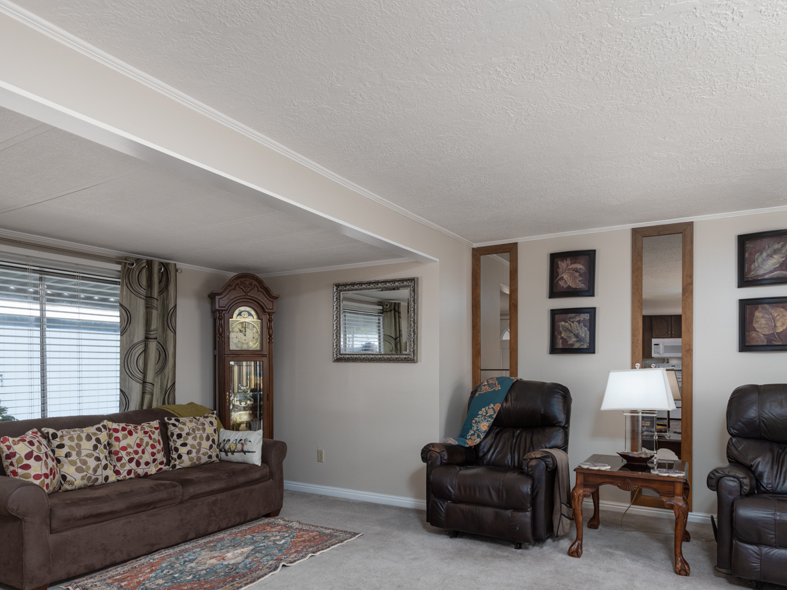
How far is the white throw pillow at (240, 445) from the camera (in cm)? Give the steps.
Endpoints: (218, 447), (262, 447)
Actual size ≈ 34.5 cm
Apparent size = 262 - 218 = 44 px
Focal length ≈ 550 px
Distance = focal length · actual size / apparent size = 550 · 34.5 / 44 = 431.2 cm
